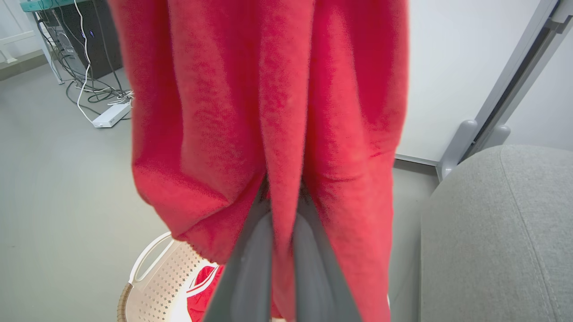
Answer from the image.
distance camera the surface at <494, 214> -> About 275 millimetres.
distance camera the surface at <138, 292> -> About 382 millimetres.
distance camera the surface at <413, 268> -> About 520 millimetres.
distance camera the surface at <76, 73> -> About 1454 millimetres.
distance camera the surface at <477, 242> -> About 275 millimetres.
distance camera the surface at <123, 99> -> About 1222 millimetres.
